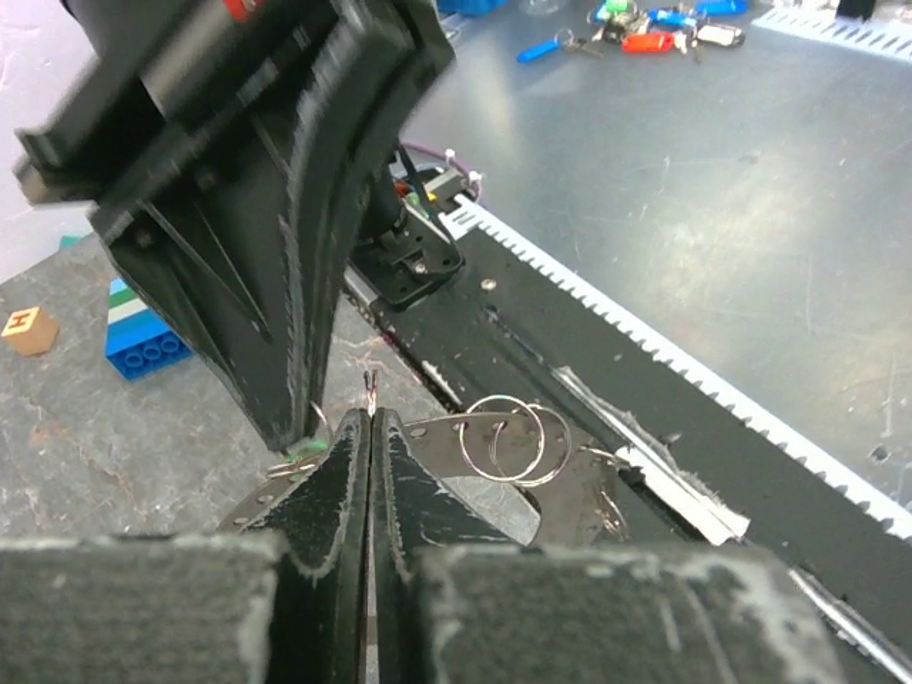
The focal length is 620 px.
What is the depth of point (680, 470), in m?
0.328
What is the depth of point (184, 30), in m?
0.128
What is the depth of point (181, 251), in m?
0.175
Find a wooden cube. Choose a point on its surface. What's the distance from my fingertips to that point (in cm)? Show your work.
Where the fingertips would meet: at (371, 421), depth ~ 14.9 cm
Wooden cube: at (32, 328), depth ~ 54.2 cm
Ahead = object depth - fingertip depth = 54.2 - 14.9 = 39.3 cm
Right of the fingertips ~ -30.6 cm
Down from the fingertips ~ -3.2 cm
Distance = sqrt(ahead**2 + right**2 + down**2) = sqrt(39.3**2 + (-30.6)**2 + (-3.2)**2) = 49.9 cm
